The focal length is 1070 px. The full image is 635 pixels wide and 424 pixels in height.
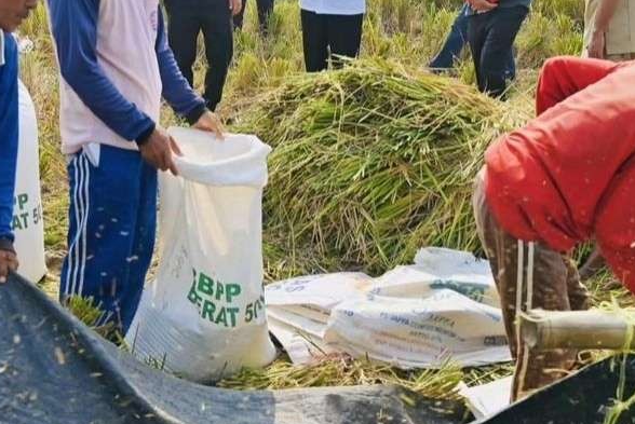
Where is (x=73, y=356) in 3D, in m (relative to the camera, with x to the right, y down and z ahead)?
(-0.54, 0.32, 2.34)

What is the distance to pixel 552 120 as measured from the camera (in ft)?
7.95

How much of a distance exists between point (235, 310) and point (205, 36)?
3354 mm

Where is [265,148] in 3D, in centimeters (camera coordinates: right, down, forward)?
(-15, -19, 309)

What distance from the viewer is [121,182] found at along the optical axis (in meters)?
3.11

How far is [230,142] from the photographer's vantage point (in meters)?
3.35

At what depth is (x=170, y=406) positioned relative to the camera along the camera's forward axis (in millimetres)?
2431

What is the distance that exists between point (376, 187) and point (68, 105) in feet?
5.10

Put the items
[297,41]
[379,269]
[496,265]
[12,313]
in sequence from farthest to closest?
[297,41], [379,269], [496,265], [12,313]

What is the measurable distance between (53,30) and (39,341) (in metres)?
1.06

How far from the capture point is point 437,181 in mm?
4259

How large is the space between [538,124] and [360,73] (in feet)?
7.61

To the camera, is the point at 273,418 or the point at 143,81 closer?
the point at 273,418

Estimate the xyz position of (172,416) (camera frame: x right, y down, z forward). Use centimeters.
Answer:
(-32, 45, 233)

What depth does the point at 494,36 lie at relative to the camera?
573cm

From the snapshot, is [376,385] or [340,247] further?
[340,247]

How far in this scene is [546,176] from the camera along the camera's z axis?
2411 mm

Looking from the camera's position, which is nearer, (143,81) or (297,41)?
(143,81)

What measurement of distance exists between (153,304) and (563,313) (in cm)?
180

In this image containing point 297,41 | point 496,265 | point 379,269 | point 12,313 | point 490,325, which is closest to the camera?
point 12,313

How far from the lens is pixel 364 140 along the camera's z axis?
4.52 meters

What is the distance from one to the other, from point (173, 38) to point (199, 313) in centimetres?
333

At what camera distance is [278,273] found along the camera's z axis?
13.8 ft
